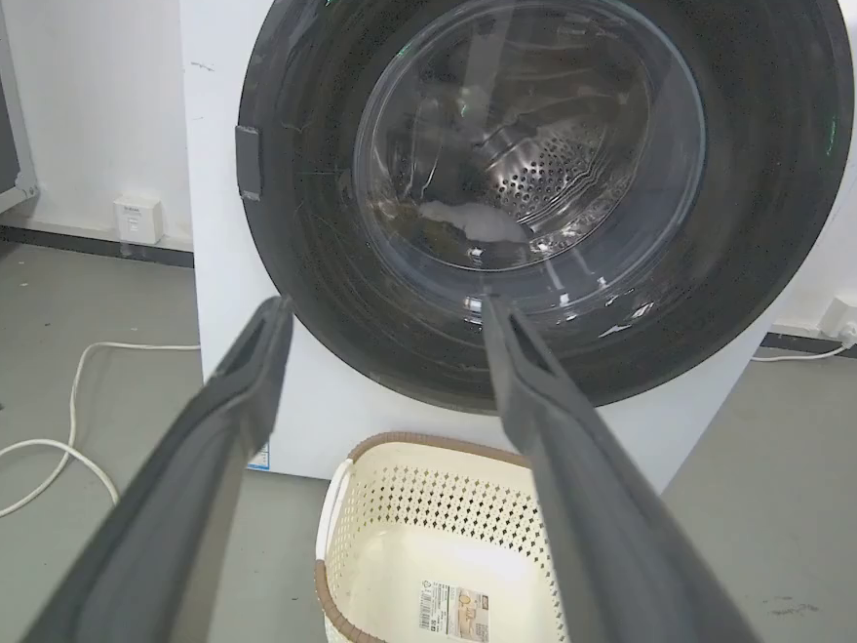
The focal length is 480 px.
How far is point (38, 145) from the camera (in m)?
1.034
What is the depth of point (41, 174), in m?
1.066
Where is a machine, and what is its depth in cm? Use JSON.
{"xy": [558, 124], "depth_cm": 43.8}
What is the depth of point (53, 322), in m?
0.928
